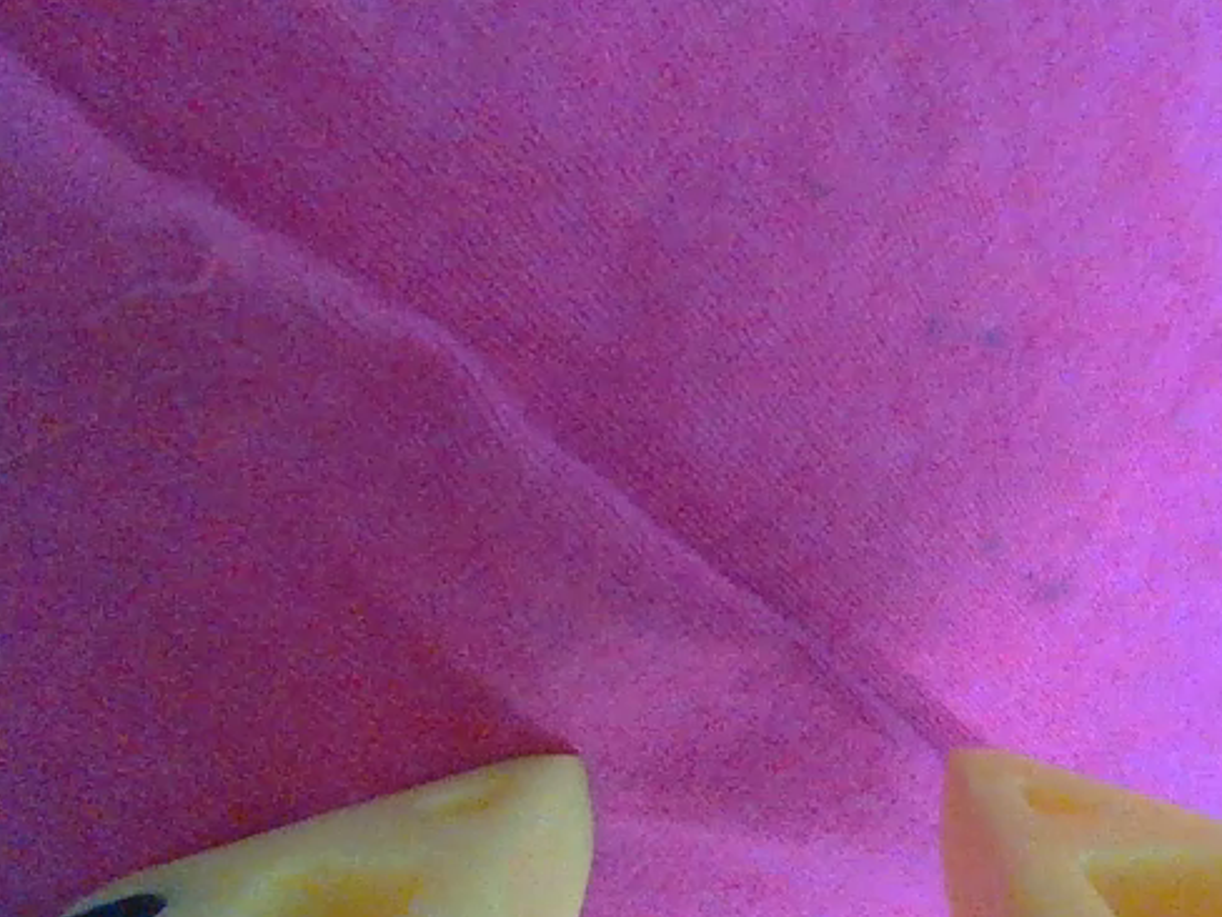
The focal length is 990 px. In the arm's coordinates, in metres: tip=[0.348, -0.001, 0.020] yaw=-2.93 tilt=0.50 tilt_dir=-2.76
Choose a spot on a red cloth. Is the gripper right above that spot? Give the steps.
Red cloth: at (754, 321)
Spot straight below the gripper: (713, 751)
Gap right in the image ≈ 0.005 m
Gap up in the image ≈ 0.045 m
Image right, in the arm's axes = (cos(yaw), sin(yaw)) = (cos(-2.93), sin(-2.93)) = (-0.978, -0.210)
Image up, in the arm's axes = (-sin(yaw), cos(yaw)) = (0.210, -0.978)
Move = gap right * image right + gap up * image up = 0.005 * (-0.978, -0.210) + 0.045 * (0.210, -0.978) = (0.005, -0.045) m
New position = tip + move = (0.348, -0.001) + (0.005, -0.045) = (0.353, -0.046) m
Length of the move = sqrt(0.005^2 + (-0.045)^2) = 0.045 m
Lined up (within 0.02 m)? 0.045 >= 0.02, so no
